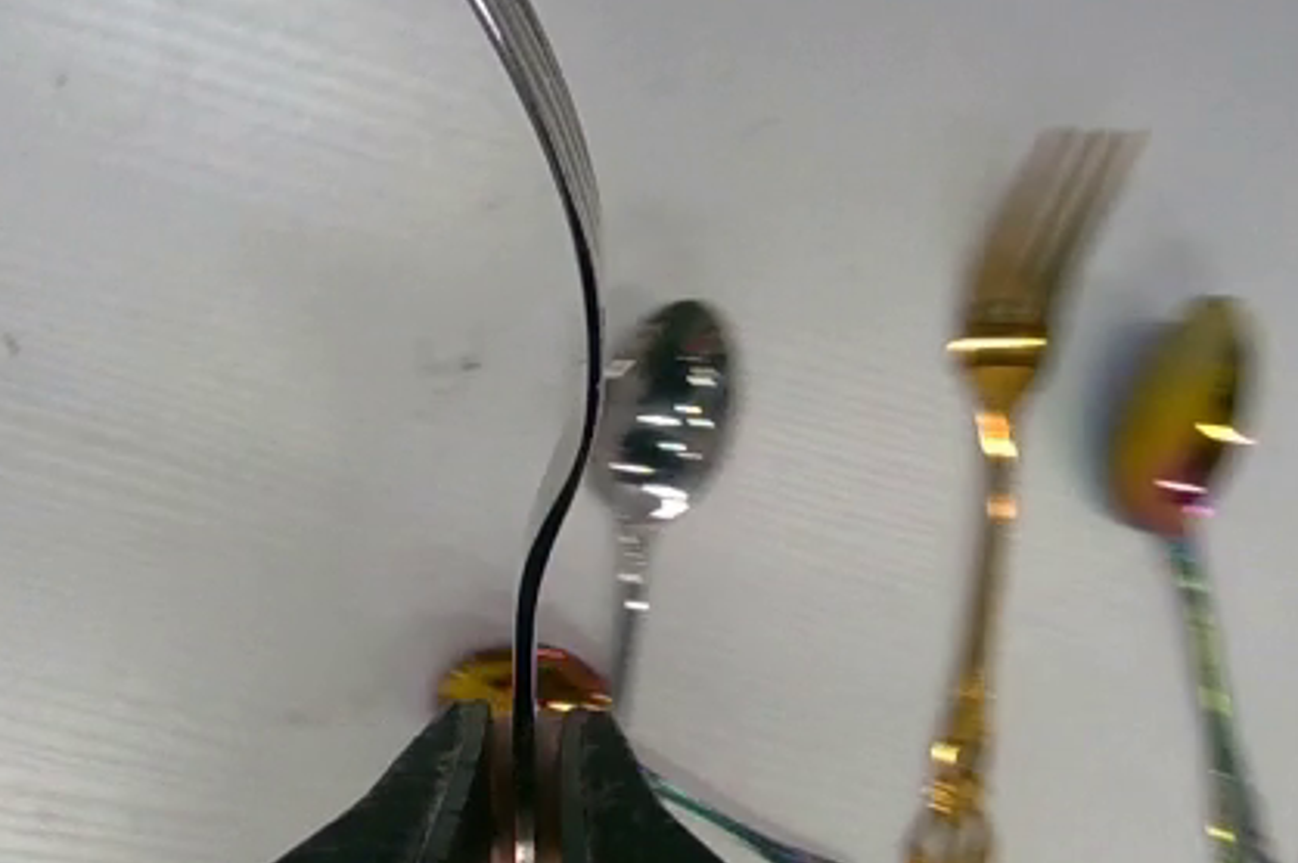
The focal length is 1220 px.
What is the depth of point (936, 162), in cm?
29.5
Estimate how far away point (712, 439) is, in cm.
29.0
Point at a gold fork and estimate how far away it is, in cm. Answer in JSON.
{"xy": [1072, 172], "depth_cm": 30.3}
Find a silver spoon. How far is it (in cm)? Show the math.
Pixel: (666, 417)
Edge pixels: (622, 706), (682, 301)
Span in the image = sqrt((682 - 622)^2 + (706 - 301)^2) = 409 px
Actual span ≈ 10.0 cm
Depth = focal length * actual span / span in the image = 1220 * 10.0 / 409 = 29.8 cm
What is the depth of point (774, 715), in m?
0.32
